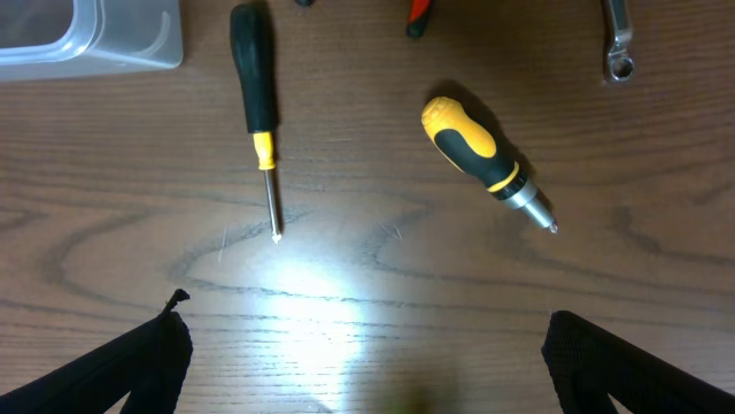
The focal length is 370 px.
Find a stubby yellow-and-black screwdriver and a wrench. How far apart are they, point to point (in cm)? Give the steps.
Stubby yellow-and-black screwdriver: at (463, 139), depth: about 21.5 cm
Wrench: at (618, 61), depth: about 22.6 cm
Offset across the image: about 11.1 cm
Depth offset = 22.6 - 21.5 = 1.1 cm
Distance = sqrt(offset across the image^2 + depth offset^2) = sqrt(11.1^2 + 1.1^2) = 11.2 cm
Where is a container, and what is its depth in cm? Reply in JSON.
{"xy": [67, 38], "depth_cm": 14.9}
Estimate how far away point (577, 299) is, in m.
0.261
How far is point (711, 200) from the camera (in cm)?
24.4
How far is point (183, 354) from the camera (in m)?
0.093
